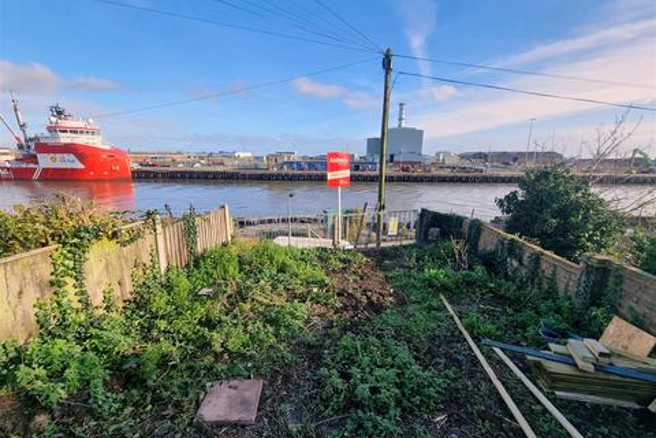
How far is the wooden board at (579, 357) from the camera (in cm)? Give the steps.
Opposite edges: (568, 339), (593, 371)
Physical size ≈ 41.4 cm
Size in the image = √((593 - 568)² + (371 - 339)²) = 41 px
Focal length ≈ 290 px
Distance = focal length · physical size / size in the image = 290 · 41.4 / 41 = 292.8 cm
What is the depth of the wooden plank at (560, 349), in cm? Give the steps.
Opposite edges: (548, 346), (569, 351)
Physical size ≈ 24.0 cm
Size in the image = √((569 - 548)² + (351 - 346)²) = 22 px
Distance = focal length · physical size / size in the image = 290 · 24.0 / 22 = 316.4 cm
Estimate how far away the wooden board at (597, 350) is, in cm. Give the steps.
Opposite edges: (586, 338), (608, 359)
Physical size ≈ 31.0 cm
Size in the image = √((608 - 586)² + (359 - 338)²) = 30 px
Distance = focal length · physical size / size in the image = 290 · 31.0 / 30 = 299.7 cm
